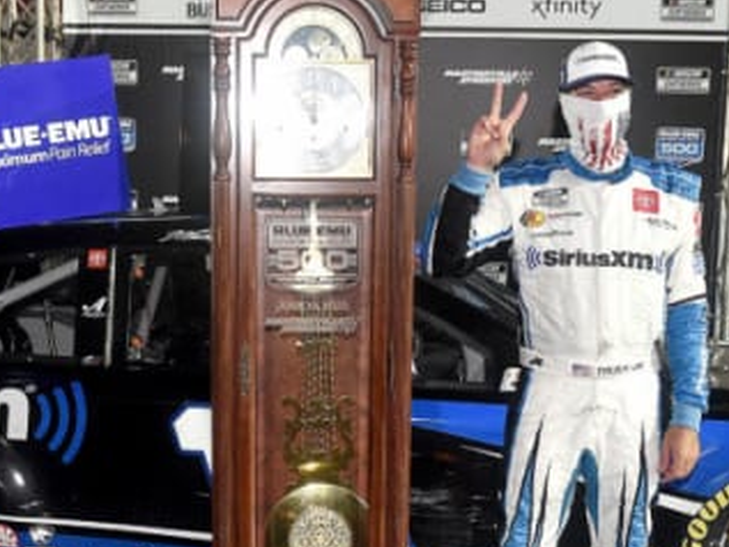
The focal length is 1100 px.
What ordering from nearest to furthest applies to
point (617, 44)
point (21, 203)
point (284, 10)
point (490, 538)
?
1. point (284, 10)
2. point (490, 538)
3. point (21, 203)
4. point (617, 44)

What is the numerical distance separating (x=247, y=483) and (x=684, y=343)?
1.18 m

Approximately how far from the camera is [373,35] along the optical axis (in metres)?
2.61

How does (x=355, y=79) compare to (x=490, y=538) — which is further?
(x=490, y=538)

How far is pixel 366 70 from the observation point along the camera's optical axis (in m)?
2.63

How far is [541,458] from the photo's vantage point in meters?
2.84

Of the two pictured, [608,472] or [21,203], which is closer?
[608,472]

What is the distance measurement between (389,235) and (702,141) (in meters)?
3.96

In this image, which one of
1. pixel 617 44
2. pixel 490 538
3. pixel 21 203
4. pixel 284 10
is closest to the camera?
pixel 284 10

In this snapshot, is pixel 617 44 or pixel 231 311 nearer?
pixel 231 311

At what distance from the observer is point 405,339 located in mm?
2729

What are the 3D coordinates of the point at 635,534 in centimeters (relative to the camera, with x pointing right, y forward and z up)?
(70, 288, -67)

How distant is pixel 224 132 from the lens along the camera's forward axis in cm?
263

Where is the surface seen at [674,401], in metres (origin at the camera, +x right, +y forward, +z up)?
(0.81, 2.92, -0.33)

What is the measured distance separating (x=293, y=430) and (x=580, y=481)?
0.76 metres

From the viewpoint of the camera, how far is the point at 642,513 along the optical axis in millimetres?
2879

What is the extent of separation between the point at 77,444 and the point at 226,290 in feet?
2.82

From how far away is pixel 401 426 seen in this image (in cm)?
275

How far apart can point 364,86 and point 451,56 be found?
3638mm

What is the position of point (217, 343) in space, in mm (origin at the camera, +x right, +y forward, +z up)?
(-364, 2700, -172)

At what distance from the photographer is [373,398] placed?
9.01 ft

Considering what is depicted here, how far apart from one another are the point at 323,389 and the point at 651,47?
403 cm

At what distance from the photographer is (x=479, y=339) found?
127 inches
